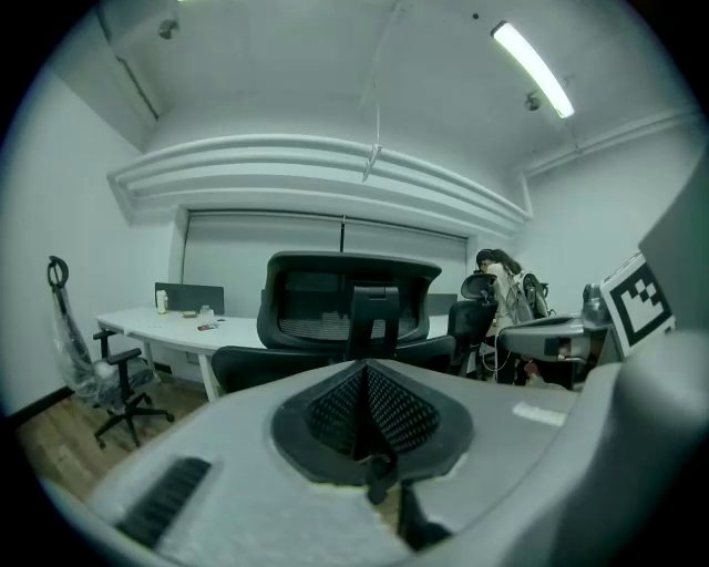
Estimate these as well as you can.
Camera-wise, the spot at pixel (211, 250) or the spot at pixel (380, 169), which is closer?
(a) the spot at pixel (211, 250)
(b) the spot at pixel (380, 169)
(b)
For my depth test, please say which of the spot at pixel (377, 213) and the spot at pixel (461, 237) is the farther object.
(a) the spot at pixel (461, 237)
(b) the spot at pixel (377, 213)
(a)
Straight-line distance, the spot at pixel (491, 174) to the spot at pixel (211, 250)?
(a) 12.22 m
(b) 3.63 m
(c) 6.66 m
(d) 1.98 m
(b)
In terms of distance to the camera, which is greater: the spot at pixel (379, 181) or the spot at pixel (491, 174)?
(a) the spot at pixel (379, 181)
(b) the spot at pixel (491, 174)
(b)
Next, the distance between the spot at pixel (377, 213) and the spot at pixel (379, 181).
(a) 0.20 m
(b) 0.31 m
(b)
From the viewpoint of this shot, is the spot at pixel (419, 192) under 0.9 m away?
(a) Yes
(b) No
(b)
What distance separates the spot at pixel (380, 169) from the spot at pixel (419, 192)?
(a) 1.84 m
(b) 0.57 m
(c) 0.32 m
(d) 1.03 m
(b)
